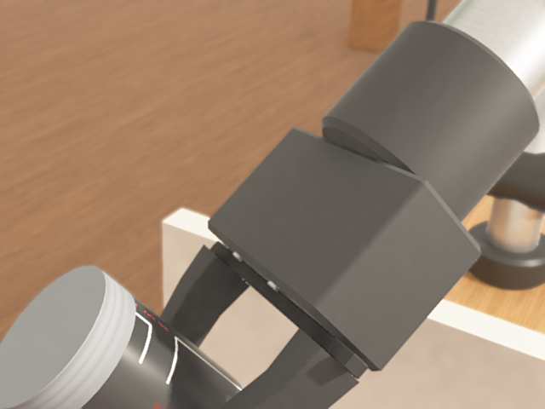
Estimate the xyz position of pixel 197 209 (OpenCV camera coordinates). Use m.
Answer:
(-0.220, 0.014, 2.330)

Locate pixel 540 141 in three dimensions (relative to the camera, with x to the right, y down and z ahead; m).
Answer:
(0.246, -0.057, 0.731)

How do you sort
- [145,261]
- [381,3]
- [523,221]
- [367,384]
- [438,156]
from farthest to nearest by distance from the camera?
[381,3]
[145,261]
[523,221]
[367,384]
[438,156]

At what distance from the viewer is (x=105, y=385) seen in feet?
0.876

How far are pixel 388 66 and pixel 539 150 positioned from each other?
1.524 feet

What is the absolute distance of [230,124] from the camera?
9.466 feet

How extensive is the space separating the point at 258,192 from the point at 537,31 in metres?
0.130

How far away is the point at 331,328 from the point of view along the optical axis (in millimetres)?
276

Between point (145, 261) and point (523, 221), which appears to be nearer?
point (523, 221)

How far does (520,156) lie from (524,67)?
0.442 metres

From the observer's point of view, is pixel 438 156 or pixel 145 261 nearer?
pixel 438 156

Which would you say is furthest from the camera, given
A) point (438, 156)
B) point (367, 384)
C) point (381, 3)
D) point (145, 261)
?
point (381, 3)

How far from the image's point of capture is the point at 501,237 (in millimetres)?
776

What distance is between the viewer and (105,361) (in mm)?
266

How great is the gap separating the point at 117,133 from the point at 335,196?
2538mm

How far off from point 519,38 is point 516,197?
1.499 feet

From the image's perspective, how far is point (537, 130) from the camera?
1.053 ft

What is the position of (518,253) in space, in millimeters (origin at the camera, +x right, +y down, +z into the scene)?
(239, 48, 776)

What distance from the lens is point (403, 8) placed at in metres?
4.436

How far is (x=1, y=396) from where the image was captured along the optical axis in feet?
0.898

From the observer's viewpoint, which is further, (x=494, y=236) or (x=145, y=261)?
(x=145, y=261)

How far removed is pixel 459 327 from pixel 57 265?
1757mm

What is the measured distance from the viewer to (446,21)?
330mm
